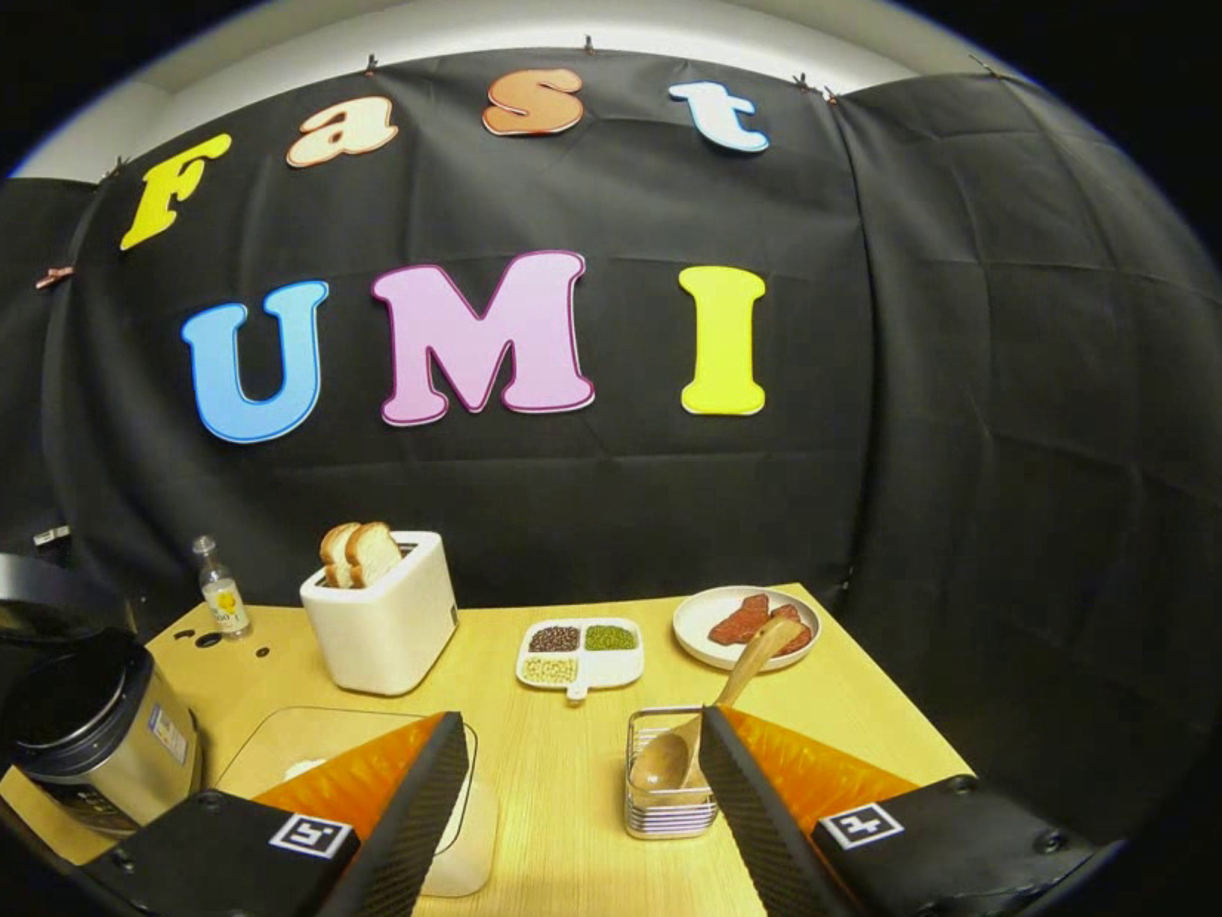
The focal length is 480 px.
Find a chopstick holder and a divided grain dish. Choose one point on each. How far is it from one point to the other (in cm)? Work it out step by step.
Chopstick holder: pixel (669, 823), depth ≈ 28.6 cm
Divided grain dish: pixel (582, 652), depth ≈ 58.5 cm
Difference across the image ≈ 9.3 cm
Depth difference = 58.5 - 28.6 = 29.9 cm
Distance = √(difference across the image² + depth difference²) = √(9.3² + 29.9²) = 31.3 cm
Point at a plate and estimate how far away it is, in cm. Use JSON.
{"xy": [696, 624], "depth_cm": 62.8}
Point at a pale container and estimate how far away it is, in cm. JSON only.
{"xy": [471, 830], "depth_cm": 29.1}
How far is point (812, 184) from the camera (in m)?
0.71
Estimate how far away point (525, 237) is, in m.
0.70
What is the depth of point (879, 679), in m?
0.46
